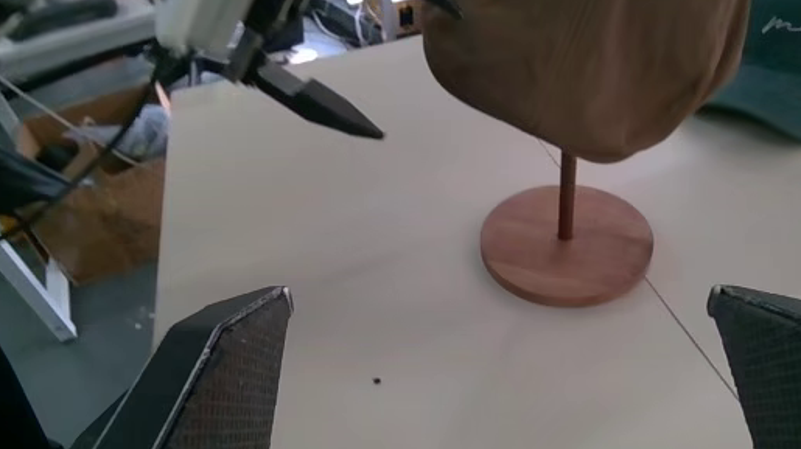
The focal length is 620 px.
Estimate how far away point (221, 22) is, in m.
0.238
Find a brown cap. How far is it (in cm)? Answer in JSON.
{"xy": [605, 3], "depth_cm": 31.8}
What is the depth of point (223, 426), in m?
0.072
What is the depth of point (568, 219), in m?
0.491
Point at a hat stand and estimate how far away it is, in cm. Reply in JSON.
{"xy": [585, 261], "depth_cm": 48.4}
